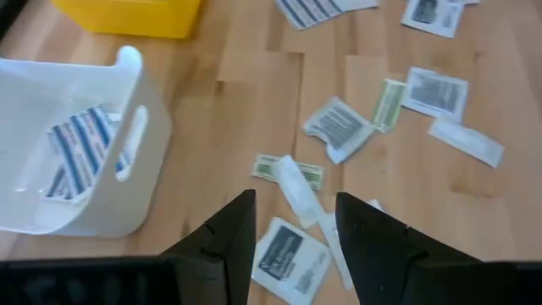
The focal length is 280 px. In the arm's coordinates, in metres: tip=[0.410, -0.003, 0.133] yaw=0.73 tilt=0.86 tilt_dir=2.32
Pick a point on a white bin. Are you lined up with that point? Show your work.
White bin: at (51, 152)
Spot straight below the gripper: (292, 253)
Offset right in the picture ~ -0.224 m
Offset up in the picture ~ 0.090 m
Picture right, in the arm's axes = (cos(yaw), sin(yaw)) = (cos(0.73), sin(0.73)) = (0.745, 0.667)
Picture up, in the arm's axes = (-sin(yaw), cos(yaw)) = (-0.667, 0.745)
Move = offset right * picture right + offset up * picture up = -0.224 * (0.745, 0.667) + 0.090 * (-0.667, 0.745) = (-0.227, -0.082) m
Target = tip + move = (0.410, -0.003) + (-0.227, -0.082) = (0.183, -0.085) m
Distance to move = sqrt((-0.227)**2 + (-0.082)**2) = 0.241 m
Lined up (within 0.02 m)? 0.241 >= 0.02, so no
